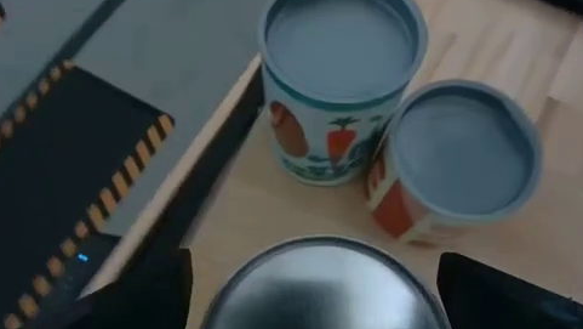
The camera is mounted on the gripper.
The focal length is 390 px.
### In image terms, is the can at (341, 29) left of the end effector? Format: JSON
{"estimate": false}

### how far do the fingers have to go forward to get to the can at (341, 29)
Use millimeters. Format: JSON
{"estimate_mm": 80}

